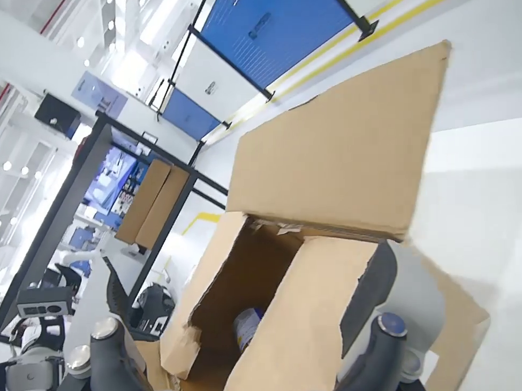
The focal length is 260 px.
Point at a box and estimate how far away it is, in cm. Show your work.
Location: (164, 182)
Edge pixels: (132, 243), (171, 165)
Apparent size = √((171 - 132)² + (243 - 165)²) = 87 px
Physical size ≈ 28.3 cm
Distance from the camera = focal length · physical size / apparent size = 260 · 28.3 / 87 = 84.6 cm
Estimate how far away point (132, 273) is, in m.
0.870
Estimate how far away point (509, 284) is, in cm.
22.3
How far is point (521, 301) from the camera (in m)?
0.212
